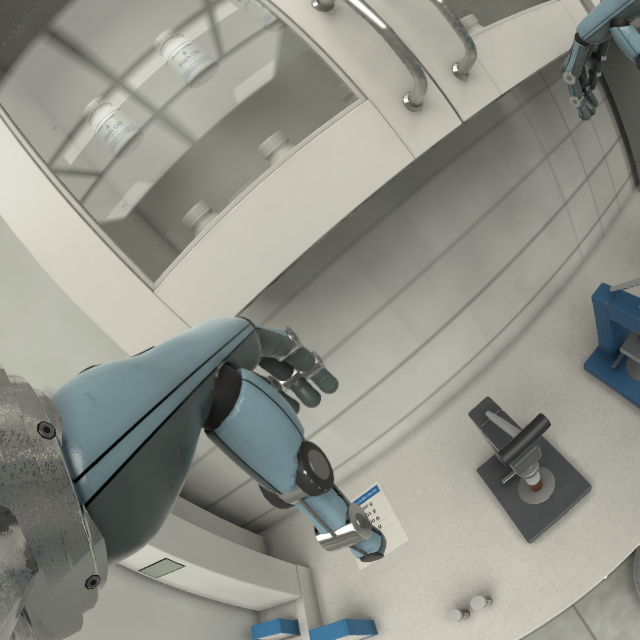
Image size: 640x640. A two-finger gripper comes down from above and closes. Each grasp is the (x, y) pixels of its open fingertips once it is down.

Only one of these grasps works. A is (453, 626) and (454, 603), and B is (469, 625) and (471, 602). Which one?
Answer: A

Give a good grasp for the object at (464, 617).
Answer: [[458, 626], [459, 603]]

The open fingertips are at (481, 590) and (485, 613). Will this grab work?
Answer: Yes

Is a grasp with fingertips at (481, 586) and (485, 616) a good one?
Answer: Yes

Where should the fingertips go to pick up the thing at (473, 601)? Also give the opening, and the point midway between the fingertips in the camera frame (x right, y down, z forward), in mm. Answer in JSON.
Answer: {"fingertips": [[480, 613], [483, 590]], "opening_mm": 49, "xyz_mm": [295, 513, 359]}

